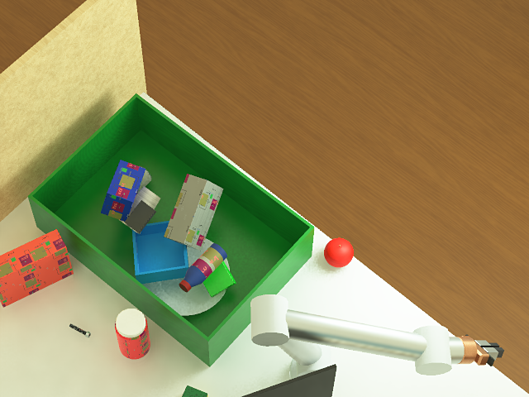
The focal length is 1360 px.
Query: Which is further off, point (358, 349) or point (433, 314)?
Result: Point (433, 314), I'd say.
Query: Which is further off, the jar at pixel (132, 333) or point (155, 22)?
Result: Point (155, 22), I'd say.
Query: Which is further off, point (170, 98) or point (298, 371)?
Result: Point (170, 98), I'd say.
Query: Under 2.2 metres from the camera, the bottle at pixel (203, 267)?
Result: no
